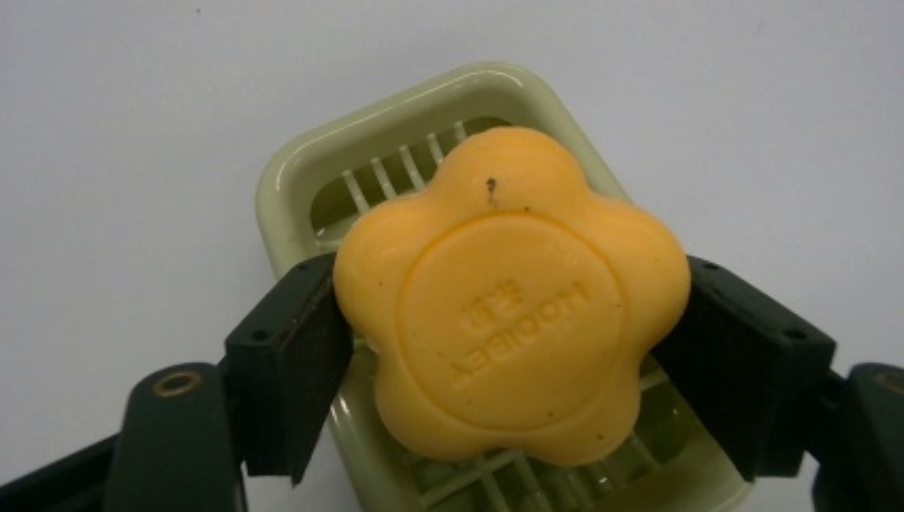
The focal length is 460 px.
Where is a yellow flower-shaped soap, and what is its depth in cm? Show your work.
Location: (512, 280)
Opposite edges: (373, 211), (636, 414)
Apparent span = √((636 - 373)² + (414 - 211)²) = 332 px
Real span ≈ 5.2 cm
Depth = focal length · real span / apparent span = 460 · 5.2 / 332 = 7.2 cm
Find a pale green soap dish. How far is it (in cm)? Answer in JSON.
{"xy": [363, 161], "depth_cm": 12.9}
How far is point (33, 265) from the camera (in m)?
0.149
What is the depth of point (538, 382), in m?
0.069
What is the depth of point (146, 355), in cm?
13.8
